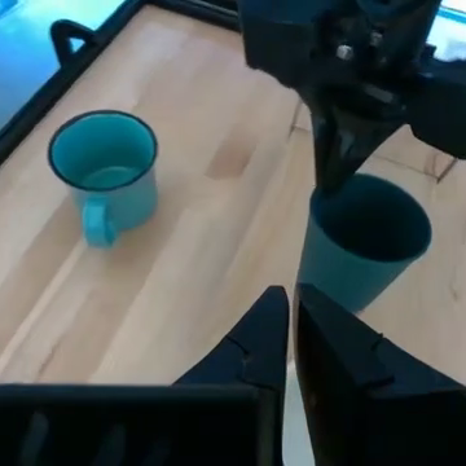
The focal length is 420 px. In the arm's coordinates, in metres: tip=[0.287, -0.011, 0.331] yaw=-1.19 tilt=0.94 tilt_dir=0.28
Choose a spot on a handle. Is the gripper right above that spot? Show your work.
Handle: pixel (101, 234)
Spot straight below the gripper: (205, 456)
Error right in the image ≈ -0.122 m
Error up in the image ≈ 0.198 m
Image right, in the arm's axes = (cos(yaw), sin(yaw)) = (cos(-1.19), sin(-1.19)) = (0.372, -0.928)
Image up, in the arm's axes = (-sin(yaw), cos(yaw)) = (0.928, 0.372)
Move = error right × image right + error up × image up = -0.122 × (0.372, -0.928) + 0.198 × (0.928, 0.372) = (0.138, 0.187) m
New position = tip + move = (0.287, -0.011) + (0.138, 0.187) = (0.425, 0.176) m
Length of the move = √(0.138² + 0.187²) = 0.232 m
Lined up (within 0.02 m)? 0.232 ≥ 0.02, so no
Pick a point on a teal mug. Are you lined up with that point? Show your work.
Teal mug: pixel (104, 144)
Spot straight below the gripper: (205, 456)
Error right in the image ≈ -0.142 m
Error up in the image ≈ 0.324 m
Image right, in the arm's axes = (cos(yaw), sin(yaw)) = (cos(-1.19), sin(-1.19)) = (0.372, -0.928)
Image up, in the arm's axes = (-sin(yaw), cos(yaw)) = (0.928, 0.372)
Move = error right × image right + error up × image up = -0.142 × (0.372, -0.928) + 0.324 × (0.928, 0.372) = (0.248, 0.252) m
New position = tip + move = (0.287, -0.011) + (0.248, 0.252) = (0.535, 0.241) m
Length of the move = √(0.248² + 0.252²) = 0.354 m
Lined up (within 0.02 m)? 0.354 ≥ 0.02, so no
